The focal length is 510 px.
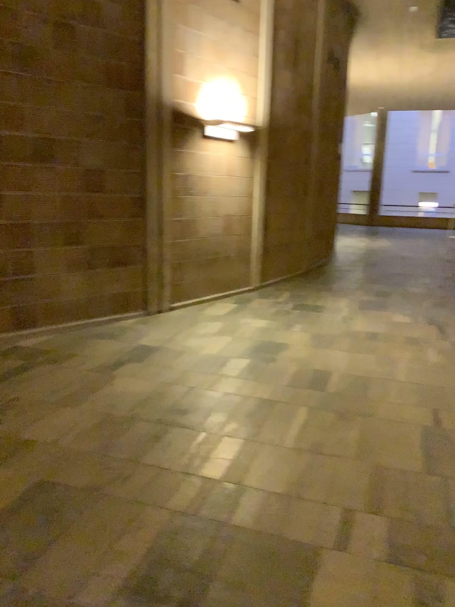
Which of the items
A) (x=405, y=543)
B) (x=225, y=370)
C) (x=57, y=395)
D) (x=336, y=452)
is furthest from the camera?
(x=225, y=370)

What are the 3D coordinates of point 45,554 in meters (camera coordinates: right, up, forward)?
(-0.72, -1.02, 1.99)

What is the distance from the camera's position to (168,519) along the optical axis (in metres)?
2.23

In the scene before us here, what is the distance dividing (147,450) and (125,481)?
0.32 metres

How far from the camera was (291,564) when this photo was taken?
1975 mm

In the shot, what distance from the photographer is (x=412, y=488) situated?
8.24ft

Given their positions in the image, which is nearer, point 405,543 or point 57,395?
point 405,543

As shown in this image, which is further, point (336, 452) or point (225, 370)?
point (225, 370)

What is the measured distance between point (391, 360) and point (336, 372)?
65 cm

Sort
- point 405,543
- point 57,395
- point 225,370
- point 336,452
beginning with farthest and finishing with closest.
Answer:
point 225,370 > point 57,395 > point 336,452 > point 405,543

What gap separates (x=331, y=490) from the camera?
97.4 inches

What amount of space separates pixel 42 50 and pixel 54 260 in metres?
1.90

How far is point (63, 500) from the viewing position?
2.35 metres

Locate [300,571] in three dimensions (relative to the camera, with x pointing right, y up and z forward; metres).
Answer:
(0.29, -1.05, 1.94)

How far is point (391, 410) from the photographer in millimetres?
3430

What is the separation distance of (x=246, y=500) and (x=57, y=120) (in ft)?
12.7

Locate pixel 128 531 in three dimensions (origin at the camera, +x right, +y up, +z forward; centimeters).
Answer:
(-42, -99, 214)

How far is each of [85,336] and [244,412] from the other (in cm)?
220

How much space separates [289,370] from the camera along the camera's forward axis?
4.14 m

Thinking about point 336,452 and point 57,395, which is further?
point 57,395

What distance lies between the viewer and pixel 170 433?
302 cm

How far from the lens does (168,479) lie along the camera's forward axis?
8.34ft

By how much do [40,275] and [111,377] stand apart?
154cm
